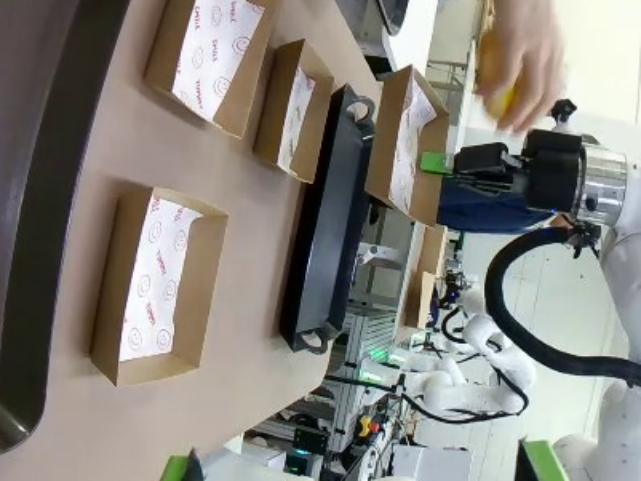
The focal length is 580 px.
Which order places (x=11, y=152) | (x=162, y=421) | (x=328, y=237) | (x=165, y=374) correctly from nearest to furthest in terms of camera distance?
(x=11, y=152) < (x=165, y=374) < (x=162, y=421) < (x=328, y=237)

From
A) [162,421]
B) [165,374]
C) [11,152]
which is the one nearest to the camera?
[11,152]

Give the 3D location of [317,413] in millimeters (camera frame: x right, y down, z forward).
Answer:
(-23, 745, 2434)

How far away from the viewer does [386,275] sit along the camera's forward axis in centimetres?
271.9

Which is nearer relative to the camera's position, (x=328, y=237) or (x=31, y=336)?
(x=31, y=336)

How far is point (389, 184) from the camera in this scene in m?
0.53

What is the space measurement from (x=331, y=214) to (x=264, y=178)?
0.918ft

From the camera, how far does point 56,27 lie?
29.8cm

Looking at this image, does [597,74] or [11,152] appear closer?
[11,152]

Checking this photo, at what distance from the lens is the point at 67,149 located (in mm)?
309

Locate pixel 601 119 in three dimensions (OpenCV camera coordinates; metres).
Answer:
(2.173, -0.976, 4.089)

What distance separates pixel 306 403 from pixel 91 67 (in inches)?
89.00

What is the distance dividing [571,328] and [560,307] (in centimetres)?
20.4

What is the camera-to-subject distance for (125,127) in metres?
0.39

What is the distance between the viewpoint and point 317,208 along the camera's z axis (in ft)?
2.57

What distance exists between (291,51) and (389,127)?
0.15 m

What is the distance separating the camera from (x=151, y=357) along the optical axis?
47.0cm

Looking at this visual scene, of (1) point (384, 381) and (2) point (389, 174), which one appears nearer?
(2) point (389, 174)

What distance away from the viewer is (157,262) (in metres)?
0.47

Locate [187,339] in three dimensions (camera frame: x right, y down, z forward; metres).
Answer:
(-0.120, 0.087, 0.506)

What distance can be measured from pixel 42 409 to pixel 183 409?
0.25 m

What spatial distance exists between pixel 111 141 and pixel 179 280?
165mm

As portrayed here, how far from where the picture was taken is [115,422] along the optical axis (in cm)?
43.6
